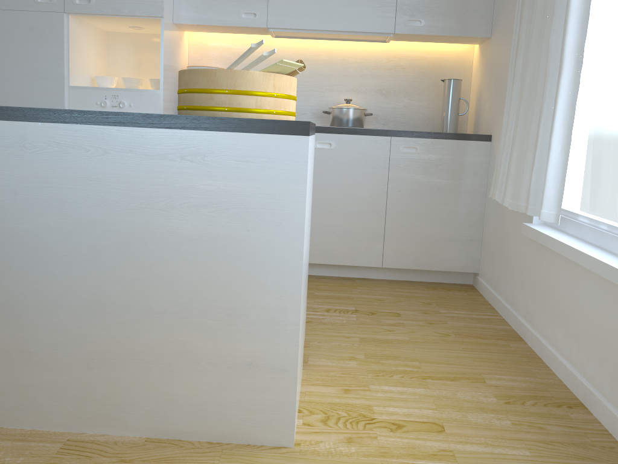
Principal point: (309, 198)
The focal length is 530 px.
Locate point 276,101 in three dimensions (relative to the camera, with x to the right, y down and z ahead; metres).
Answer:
(-0.10, -0.29, 1.59)

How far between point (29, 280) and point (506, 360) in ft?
6.06

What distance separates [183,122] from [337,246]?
1998 mm

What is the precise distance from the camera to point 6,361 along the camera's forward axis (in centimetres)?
157

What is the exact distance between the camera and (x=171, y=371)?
1555mm

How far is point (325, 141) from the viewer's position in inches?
128

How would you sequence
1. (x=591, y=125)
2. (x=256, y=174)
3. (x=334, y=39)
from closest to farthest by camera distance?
(x=256, y=174) → (x=591, y=125) → (x=334, y=39)

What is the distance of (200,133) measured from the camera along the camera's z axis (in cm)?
146

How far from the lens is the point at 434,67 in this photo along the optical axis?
3737 millimetres

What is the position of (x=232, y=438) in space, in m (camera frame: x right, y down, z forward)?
(-0.23, 0.71, 1.57)

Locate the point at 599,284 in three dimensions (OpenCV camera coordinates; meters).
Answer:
(1.02, 0.30, 1.87)

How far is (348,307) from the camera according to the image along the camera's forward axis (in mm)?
2839

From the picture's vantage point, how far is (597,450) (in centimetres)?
164

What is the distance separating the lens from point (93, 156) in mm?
1484

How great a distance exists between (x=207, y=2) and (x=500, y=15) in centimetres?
179

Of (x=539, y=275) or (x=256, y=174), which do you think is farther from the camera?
(x=539, y=275)

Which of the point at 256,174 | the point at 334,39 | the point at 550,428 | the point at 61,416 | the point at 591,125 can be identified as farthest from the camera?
the point at 334,39

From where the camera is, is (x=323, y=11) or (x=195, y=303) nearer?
(x=195, y=303)

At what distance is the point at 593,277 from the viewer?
1915 mm

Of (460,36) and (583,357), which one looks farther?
(460,36)

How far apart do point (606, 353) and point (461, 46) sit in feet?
8.14

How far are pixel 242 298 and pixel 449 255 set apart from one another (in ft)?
6.81

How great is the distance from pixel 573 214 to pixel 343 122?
5.40 feet
